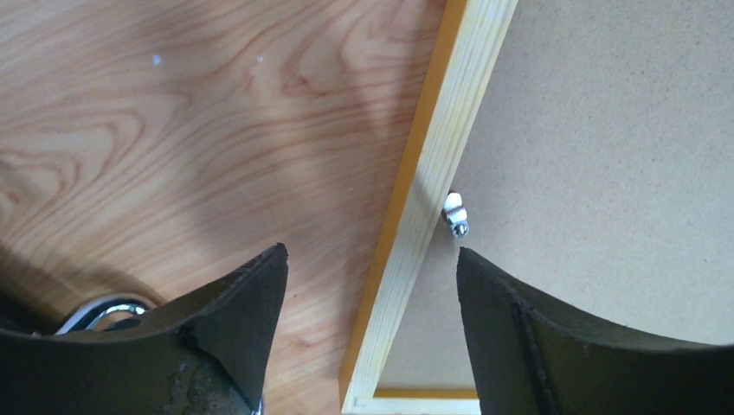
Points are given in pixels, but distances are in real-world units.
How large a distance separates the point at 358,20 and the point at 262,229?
0.086m

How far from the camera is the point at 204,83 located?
122 millimetres

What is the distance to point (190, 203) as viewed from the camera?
0.142 meters

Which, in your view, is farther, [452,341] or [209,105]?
[452,341]

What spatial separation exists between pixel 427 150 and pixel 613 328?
0.074m

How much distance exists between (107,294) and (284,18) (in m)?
0.125

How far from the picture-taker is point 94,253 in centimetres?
14.6

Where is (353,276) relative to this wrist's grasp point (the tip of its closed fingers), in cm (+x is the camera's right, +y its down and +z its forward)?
(-0.8, 1.2, 2.2)

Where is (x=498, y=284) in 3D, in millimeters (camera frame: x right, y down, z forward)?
(34, 20, 103)

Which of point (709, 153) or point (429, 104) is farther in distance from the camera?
point (709, 153)

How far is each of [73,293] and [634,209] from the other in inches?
9.70

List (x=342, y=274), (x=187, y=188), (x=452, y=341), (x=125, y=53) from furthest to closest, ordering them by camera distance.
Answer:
(x=452, y=341) > (x=342, y=274) > (x=187, y=188) > (x=125, y=53)

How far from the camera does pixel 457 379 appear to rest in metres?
0.212

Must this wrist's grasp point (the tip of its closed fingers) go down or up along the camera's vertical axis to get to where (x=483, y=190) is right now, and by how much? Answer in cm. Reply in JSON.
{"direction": "up", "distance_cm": 2.6}

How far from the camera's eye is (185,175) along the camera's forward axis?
5.37 inches

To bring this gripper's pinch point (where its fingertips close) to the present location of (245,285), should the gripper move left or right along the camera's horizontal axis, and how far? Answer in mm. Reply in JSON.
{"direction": "left", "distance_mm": 33}

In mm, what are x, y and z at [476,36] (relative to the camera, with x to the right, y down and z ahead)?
(30, -52, 110)

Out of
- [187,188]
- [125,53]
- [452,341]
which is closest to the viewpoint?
[125,53]

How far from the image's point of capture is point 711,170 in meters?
0.164

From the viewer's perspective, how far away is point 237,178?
140 mm

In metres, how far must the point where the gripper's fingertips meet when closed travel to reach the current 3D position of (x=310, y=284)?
0.038

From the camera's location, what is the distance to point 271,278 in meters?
0.124

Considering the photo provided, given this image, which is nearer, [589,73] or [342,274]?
[589,73]

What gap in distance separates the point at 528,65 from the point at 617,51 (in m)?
0.032

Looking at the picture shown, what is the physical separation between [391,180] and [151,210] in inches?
3.66

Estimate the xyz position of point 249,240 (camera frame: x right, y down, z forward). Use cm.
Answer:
(-5.1, 1.2, 15.4)

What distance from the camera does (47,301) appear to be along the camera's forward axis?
154 mm
